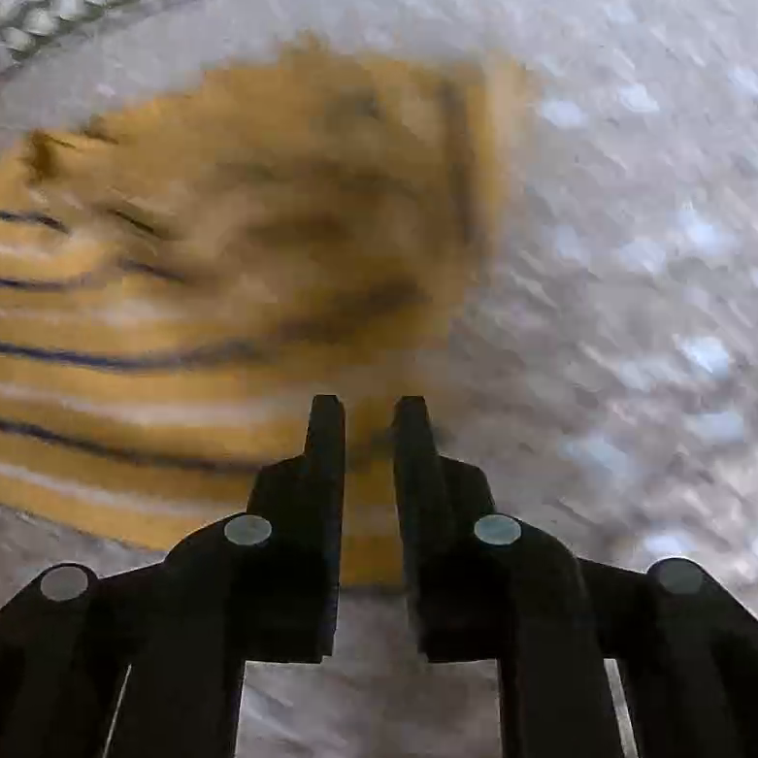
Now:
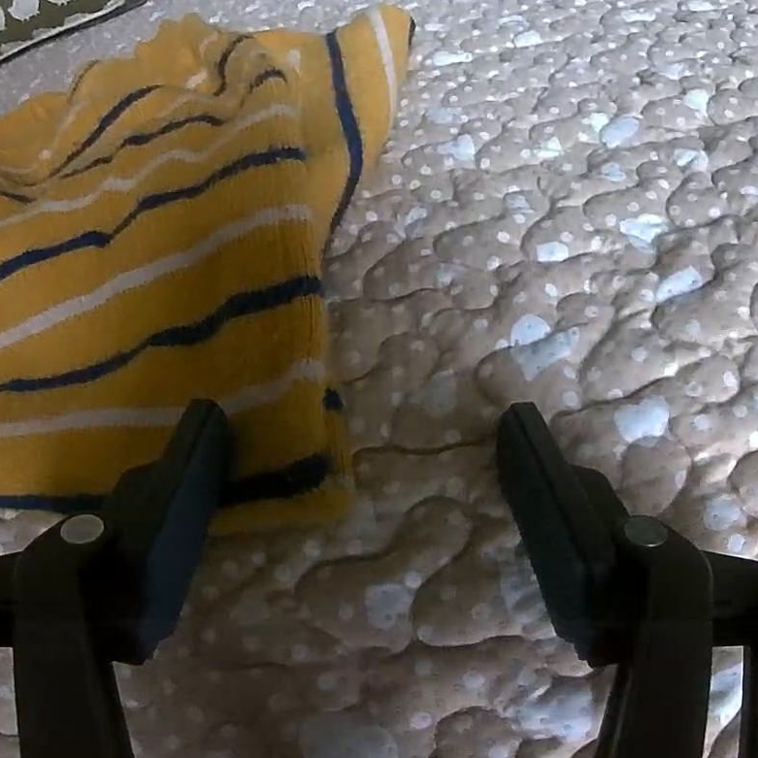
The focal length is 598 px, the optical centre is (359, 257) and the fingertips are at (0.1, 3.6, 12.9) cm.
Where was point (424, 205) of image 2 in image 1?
[530, 305]
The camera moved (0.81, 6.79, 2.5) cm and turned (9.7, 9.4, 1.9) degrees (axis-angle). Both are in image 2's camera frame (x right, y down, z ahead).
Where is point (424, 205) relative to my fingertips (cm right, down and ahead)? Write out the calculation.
Same point in image 1: (530, 305)
Lens distortion: small
Without the rotation = (530, 305) rotated by (-9.7, -9.4, -1.9) degrees = (434, 402)
Parallax in y = 402 - 205 = 197 px
Pixels from centre = 402 - 257 = 145 px
Depth = (focal length · move down - pixels from centre · move ahead) / parallax = (598 · 6.79 - 145 · 2.5) / 197 = (4060.42 - 362.5) / 197 = 3697.92 / 197 = 18.8 cm
Right of the camera = (x - centre x) · depth / focal length = (424 - 359) · 18.8 / 598 = 2.0 cm
Down from the camera = (y - centre y) · depth / focal length = (205 - 257) · 18.8 / 598 = -1.6 cm
Offset = (right, down, depth) - fingertips = (2.0, -1.6, 18.8) - (0.1, 3.6, 12.9) = (1.9, -5.2, 5.9) cm
Would the fingertips close on that exact spot? no
